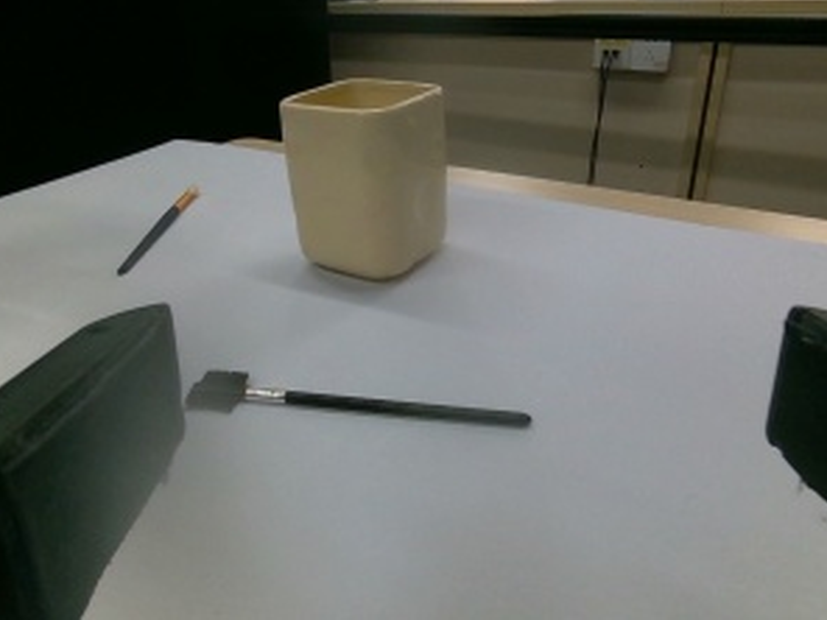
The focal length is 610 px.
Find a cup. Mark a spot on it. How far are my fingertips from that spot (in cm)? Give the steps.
Where the fingertips would meet: pixel (465, 318), depth ≈ 11.2 cm
Cup: pixel (364, 124), depth ≈ 33.5 cm
Forward = object depth − fingertip depth = 33.5 − 11.2 = 22.3 cm
Right of the fingertips ≈ -3.8 cm
Down from the fingertips ≈ -9.4 cm
Distance = √(forward² + right² + down²) = √(22.3² + (-3.8)² + (-9.4)²) = 24.5 cm
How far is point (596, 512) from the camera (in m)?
0.227
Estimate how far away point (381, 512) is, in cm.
23.2
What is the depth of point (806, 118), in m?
1.329
